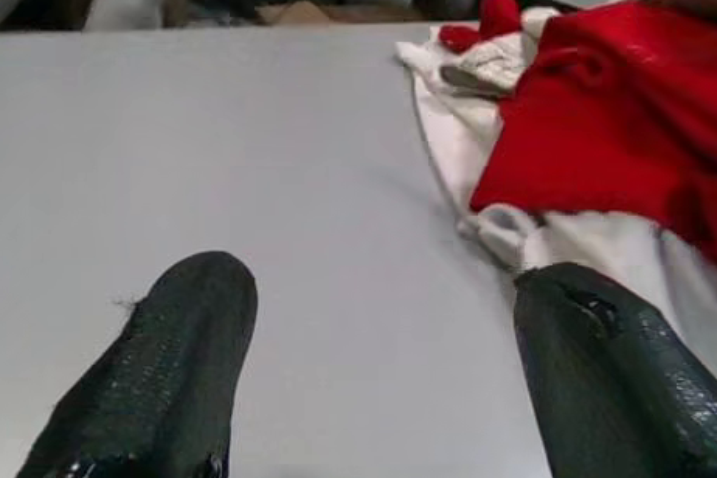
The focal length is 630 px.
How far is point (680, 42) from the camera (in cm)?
30.1
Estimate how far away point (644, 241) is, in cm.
25.1
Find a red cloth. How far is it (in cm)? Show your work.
Position in the image: (500, 8)
Endpoints: (439, 35), (517, 4)
Apparent span = √((517 − 439)² + (35 − 4)²) = 84 px
True span ≈ 7.4 cm
Distance = focal length × true span / apparent span = 630 × 7.4 / 84 = 55.5 cm
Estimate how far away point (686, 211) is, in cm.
25.2
